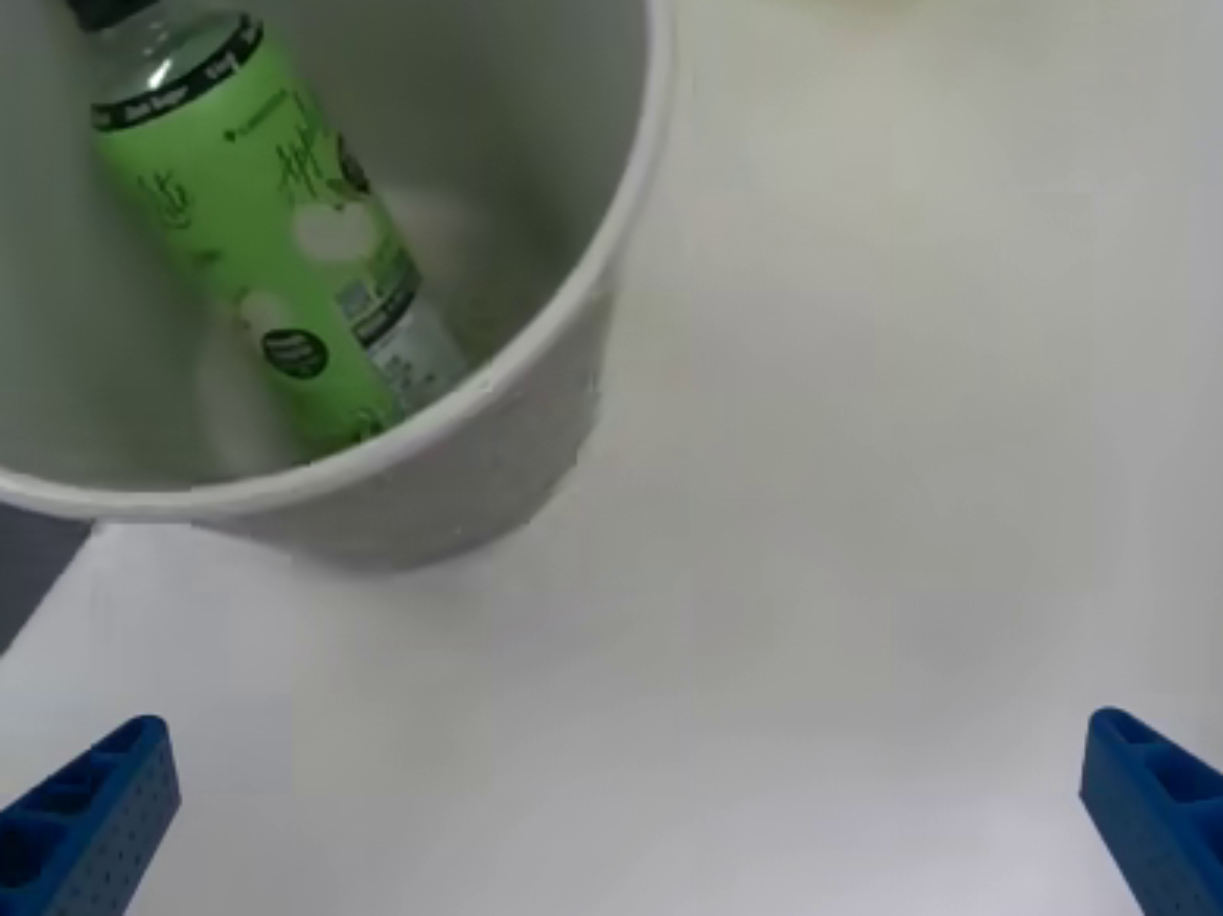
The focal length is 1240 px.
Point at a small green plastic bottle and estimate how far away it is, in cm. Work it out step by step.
Location: (217, 136)
Edges: (151, 227), (321, 116)
Apparent span = sqrt((321 - 151)^2 + (227 - 116)^2) = 203 px
Actual span: about 5.8 cm
Depth = focal length * actual span / apparent span = 1240 * 5.8 / 203 = 35.4 cm
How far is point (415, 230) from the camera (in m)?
0.500
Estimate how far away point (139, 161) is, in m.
0.333
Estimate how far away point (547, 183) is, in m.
0.443
